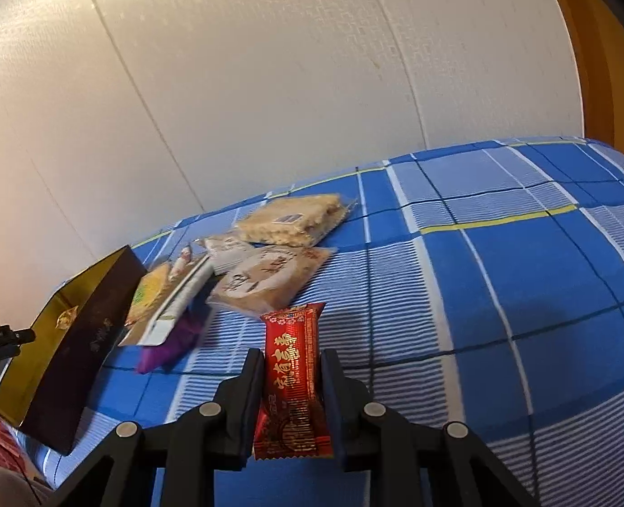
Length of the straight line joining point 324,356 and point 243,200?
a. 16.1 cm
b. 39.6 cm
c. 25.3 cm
b.

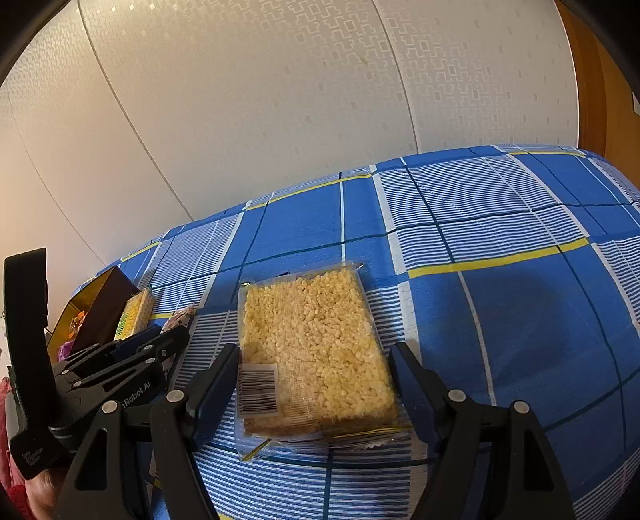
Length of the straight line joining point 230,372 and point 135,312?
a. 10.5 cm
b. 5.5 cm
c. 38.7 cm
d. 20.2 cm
d.

